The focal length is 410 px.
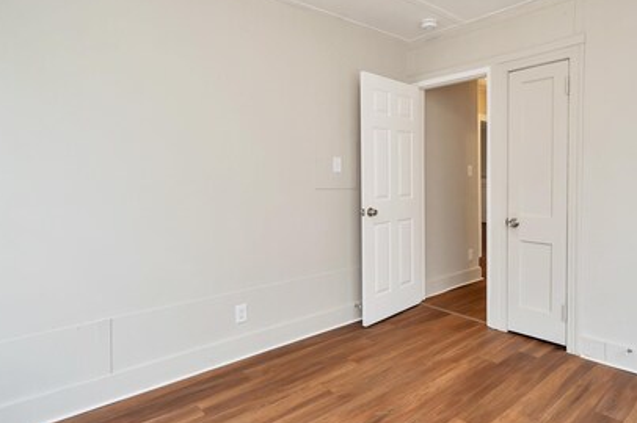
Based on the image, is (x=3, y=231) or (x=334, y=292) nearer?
(x=3, y=231)

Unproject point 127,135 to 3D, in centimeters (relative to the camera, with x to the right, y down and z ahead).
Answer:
(-108, -45, 260)

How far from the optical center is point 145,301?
8.96 ft

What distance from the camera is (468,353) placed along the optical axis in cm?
283

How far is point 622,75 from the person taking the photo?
2307 mm

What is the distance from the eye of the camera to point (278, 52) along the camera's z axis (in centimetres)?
311

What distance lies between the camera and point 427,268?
4129mm

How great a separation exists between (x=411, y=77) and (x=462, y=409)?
116 inches

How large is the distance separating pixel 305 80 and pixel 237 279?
159 centimetres

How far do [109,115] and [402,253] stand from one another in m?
2.45

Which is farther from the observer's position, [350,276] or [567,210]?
[350,276]

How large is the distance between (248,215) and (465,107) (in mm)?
2767

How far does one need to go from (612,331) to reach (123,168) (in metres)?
3.23

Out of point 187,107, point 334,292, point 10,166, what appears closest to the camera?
point 10,166

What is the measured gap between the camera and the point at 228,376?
9.30 ft

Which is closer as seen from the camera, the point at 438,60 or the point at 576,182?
the point at 576,182

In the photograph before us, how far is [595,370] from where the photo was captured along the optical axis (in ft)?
8.00

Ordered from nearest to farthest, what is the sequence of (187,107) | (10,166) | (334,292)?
(10,166), (187,107), (334,292)

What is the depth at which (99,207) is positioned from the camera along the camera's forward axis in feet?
8.40

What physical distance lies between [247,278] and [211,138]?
39.5 inches

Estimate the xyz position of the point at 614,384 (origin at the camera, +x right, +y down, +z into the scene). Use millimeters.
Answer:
(1783, 1051, 2254)

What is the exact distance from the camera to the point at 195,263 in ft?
9.44

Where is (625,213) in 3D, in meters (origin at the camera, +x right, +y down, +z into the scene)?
(1.99, 0.02, 2.36)
